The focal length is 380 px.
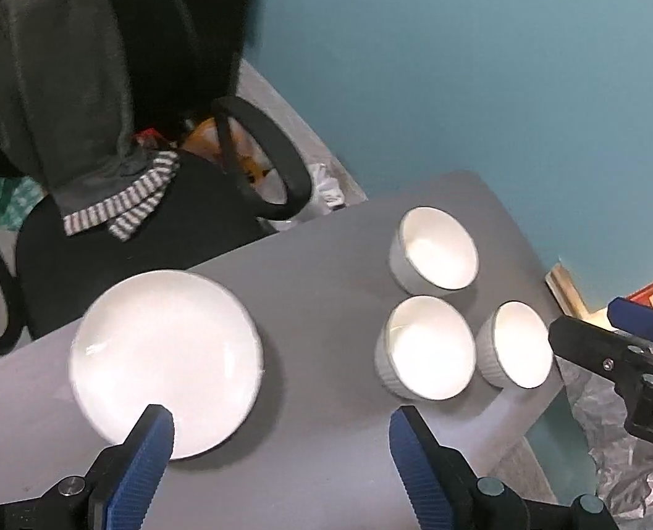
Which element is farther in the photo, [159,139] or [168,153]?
[159,139]

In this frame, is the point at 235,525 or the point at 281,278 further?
the point at 281,278

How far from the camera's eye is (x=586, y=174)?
0.449 meters

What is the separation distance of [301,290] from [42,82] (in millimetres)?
522

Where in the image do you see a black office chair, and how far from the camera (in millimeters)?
[210,209], 670 millimeters

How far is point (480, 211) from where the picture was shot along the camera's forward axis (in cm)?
59.7

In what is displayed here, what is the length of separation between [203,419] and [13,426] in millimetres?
198

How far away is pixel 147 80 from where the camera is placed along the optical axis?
56.1 centimetres

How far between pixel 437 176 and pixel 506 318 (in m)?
0.270

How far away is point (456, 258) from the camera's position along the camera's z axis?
0.459 m

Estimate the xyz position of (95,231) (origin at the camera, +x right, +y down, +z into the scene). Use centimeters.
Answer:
(-40.4, -6.9, 58.2)

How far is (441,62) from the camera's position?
55.6 centimetres

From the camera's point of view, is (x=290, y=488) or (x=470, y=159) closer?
(x=290, y=488)

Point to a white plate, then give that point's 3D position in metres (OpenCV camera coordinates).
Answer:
[166,355], at (-0.146, 0.081, 0.319)

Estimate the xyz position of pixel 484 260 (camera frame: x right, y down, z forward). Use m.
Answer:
(0.240, -0.011, 0.542)

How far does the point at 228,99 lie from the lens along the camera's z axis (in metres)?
0.638

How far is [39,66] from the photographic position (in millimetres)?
401

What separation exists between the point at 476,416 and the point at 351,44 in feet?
2.254

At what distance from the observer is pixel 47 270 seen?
52.0cm

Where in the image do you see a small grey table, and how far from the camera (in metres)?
[319, 487], 0.318 metres

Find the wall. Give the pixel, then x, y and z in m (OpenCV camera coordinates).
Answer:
[498,49], at (0.269, -0.331, 0.468)
